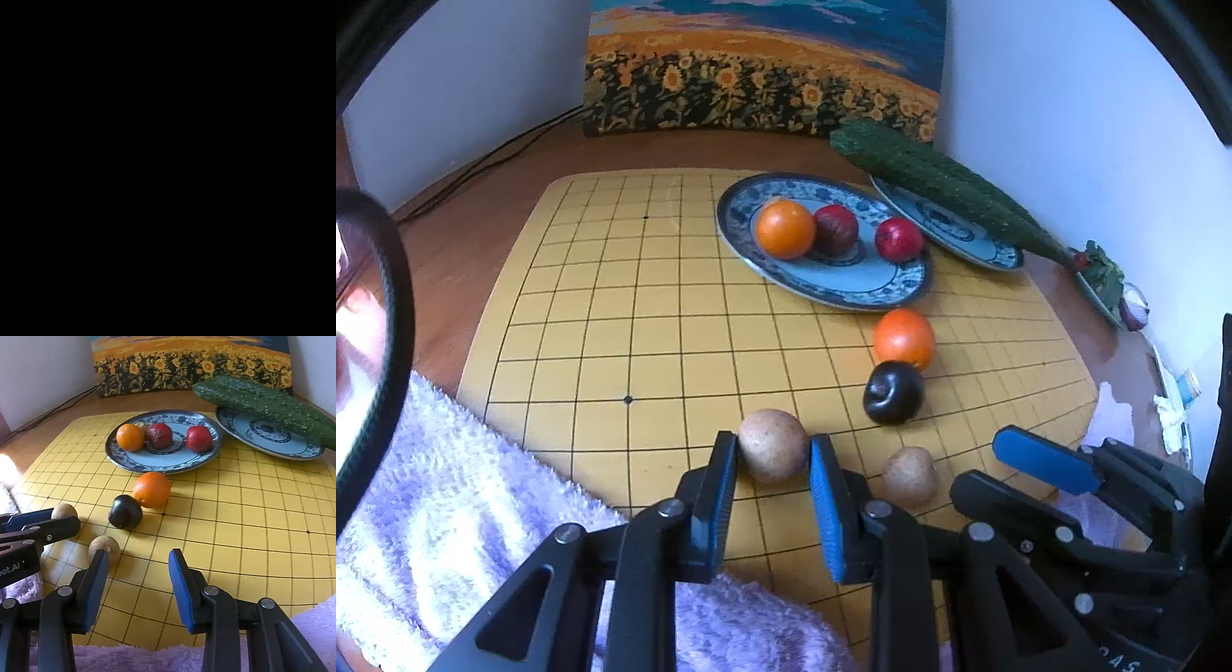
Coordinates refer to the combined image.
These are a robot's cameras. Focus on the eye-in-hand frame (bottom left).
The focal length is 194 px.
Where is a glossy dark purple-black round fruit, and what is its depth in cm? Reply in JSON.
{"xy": [125, 511], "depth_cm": 14.9}
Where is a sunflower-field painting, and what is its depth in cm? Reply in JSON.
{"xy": [190, 347], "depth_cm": 31.0}
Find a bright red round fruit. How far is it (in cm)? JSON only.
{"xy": [199, 438], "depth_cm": 18.8}
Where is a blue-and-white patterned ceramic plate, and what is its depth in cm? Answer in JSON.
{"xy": [139, 460], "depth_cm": 21.7}
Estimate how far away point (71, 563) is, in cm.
15.3
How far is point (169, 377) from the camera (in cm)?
36.4
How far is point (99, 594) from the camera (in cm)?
8.4
